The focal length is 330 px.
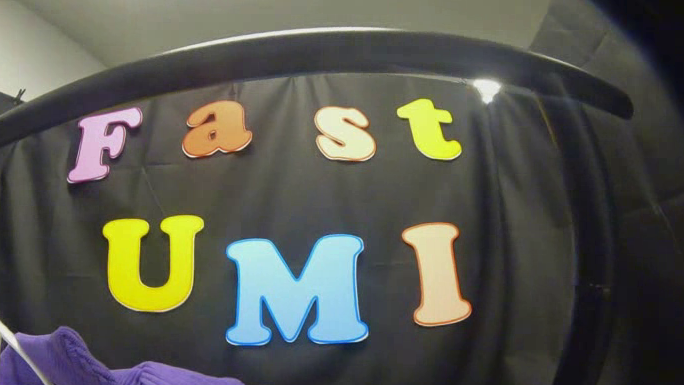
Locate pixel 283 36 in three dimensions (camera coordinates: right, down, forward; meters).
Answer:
(-0.013, -0.057, 0.092)

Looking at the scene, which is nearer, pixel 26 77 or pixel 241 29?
pixel 26 77

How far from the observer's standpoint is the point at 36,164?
821mm

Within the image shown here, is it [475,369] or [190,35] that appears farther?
[190,35]

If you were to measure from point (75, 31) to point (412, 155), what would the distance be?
267.5 cm

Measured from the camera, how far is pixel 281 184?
0.929 m

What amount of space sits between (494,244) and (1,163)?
72.15 inches

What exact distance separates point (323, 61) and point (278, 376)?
798mm

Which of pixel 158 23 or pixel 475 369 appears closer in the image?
pixel 475 369

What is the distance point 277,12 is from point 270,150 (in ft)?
6.415

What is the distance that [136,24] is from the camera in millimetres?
1891

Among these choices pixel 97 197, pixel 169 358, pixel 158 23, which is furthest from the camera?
pixel 158 23

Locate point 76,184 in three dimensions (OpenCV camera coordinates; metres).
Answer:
(-0.894, -0.080, 0.831)

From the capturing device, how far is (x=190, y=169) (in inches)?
36.70

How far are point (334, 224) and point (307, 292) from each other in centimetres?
22.4

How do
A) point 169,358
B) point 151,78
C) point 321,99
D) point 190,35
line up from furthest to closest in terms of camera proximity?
1. point 190,35
2. point 321,99
3. point 169,358
4. point 151,78

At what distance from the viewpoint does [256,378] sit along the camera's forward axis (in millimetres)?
645

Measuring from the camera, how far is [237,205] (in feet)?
2.919

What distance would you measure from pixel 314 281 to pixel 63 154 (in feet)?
3.513

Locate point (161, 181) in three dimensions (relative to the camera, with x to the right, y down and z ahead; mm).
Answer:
(-562, -58, 899)

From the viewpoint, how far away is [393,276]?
0.828 m

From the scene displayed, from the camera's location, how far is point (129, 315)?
679 mm

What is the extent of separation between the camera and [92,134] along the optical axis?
930mm
